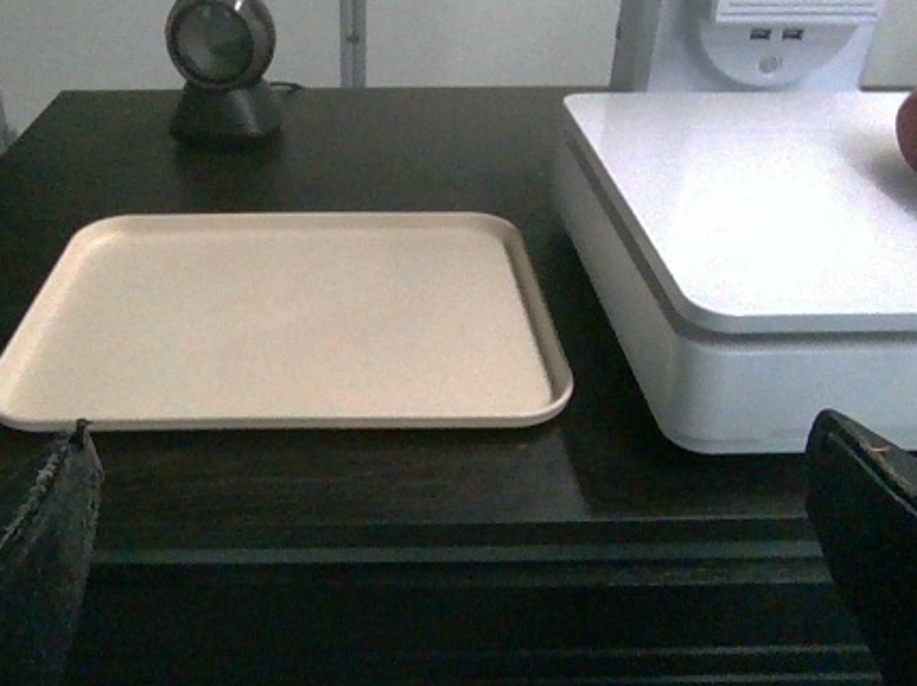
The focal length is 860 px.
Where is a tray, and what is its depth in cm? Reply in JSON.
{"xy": [362, 319], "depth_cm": 51.1}
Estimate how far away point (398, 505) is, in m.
0.39
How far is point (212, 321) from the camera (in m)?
0.51
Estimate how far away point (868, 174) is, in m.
0.48
